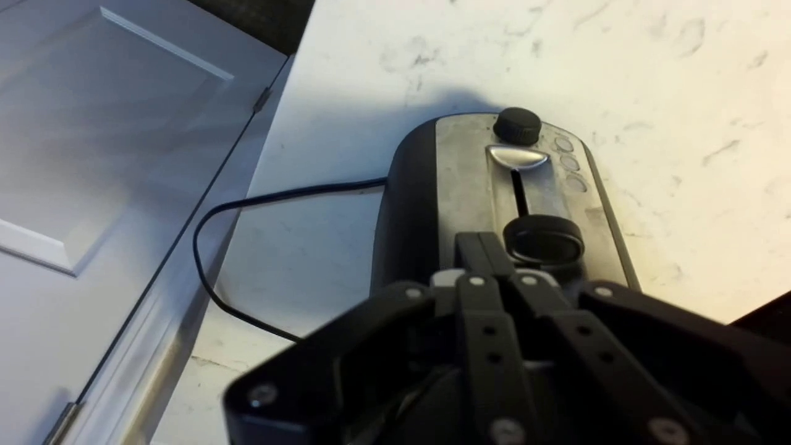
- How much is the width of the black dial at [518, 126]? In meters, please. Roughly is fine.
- about 0.03 meters
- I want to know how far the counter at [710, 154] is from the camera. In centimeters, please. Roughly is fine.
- about 34 centimeters
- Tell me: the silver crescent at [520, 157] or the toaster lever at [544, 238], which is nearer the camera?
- the toaster lever
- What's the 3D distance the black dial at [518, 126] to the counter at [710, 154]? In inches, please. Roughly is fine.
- about 7 inches
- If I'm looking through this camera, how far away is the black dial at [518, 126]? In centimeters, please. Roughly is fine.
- about 28 centimeters
